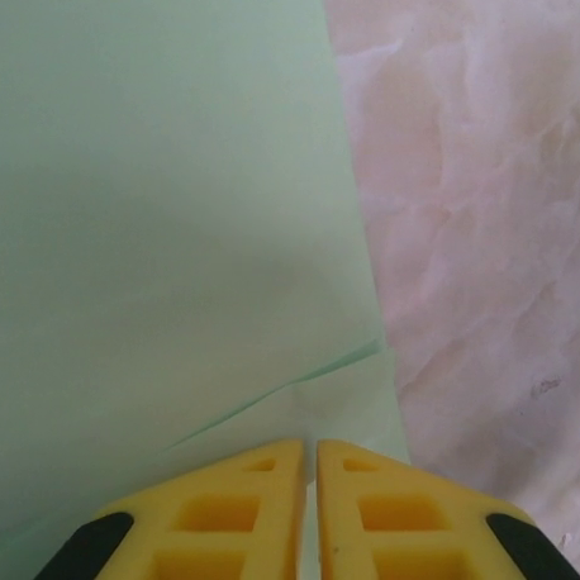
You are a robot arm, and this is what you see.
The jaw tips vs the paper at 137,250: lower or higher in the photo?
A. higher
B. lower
B. lower
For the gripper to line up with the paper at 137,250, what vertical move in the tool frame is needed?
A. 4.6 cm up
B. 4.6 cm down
A. 4.6 cm up
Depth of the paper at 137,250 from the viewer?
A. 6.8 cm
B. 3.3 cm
A. 6.8 cm
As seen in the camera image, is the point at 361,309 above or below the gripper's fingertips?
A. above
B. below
A. above
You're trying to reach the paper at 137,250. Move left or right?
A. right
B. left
B. left
